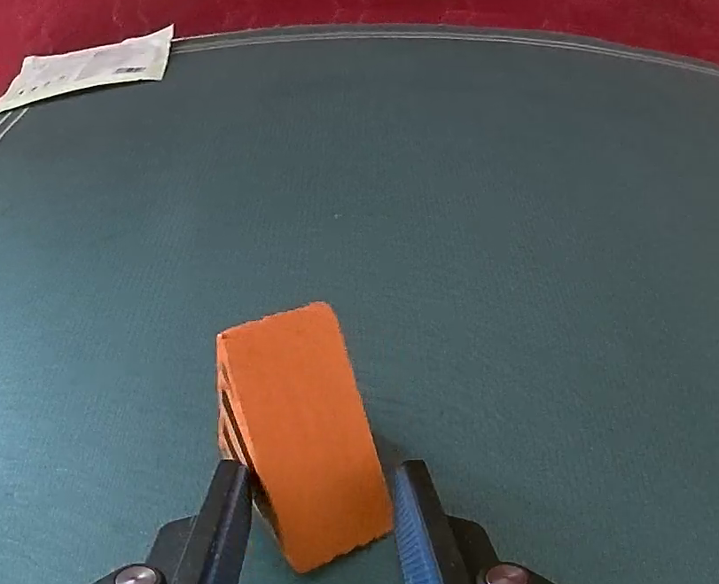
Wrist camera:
<question>What's the camera's distance to pixel x=339, y=199 (centimeters)? Number only.</question>
<answer>23.1</answer>
<question>Distance from camera to the paper leaflet: does it exceed 10 centimeters? (Y/N)</question>
<answer>Y.</answer>
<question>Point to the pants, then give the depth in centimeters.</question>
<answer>No pants visible.</answer>
